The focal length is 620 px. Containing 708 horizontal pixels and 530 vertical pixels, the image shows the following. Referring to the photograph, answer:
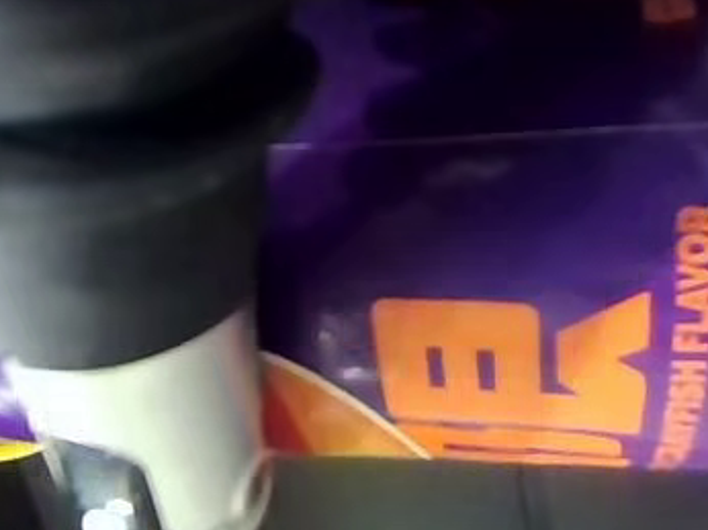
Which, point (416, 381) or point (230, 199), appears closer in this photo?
point (230, 199)

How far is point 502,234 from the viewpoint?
72mm

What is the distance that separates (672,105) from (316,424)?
61mm

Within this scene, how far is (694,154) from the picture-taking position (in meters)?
0.067

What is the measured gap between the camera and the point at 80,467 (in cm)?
7.4

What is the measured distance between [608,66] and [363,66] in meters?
0.029

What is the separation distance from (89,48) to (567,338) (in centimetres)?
6.0

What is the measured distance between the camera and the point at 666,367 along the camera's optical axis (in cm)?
7.5

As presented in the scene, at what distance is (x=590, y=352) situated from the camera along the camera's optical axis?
75 mm

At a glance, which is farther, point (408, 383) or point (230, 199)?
point (408, 383)

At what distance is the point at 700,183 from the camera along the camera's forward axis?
67 millimetres

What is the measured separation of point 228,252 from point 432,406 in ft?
0.117

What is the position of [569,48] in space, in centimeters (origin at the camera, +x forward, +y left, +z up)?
(7.0, -2.5, 2.5)

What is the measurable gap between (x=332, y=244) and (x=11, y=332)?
3.5 centimetres

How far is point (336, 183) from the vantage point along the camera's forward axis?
0.074m

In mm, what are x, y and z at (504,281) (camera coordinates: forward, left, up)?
(73, -18, -2)

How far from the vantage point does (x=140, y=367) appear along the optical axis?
0.067 metres

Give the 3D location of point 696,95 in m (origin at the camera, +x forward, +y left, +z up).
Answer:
(0.067, -0.038, 0.019)

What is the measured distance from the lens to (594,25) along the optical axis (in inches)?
2.79
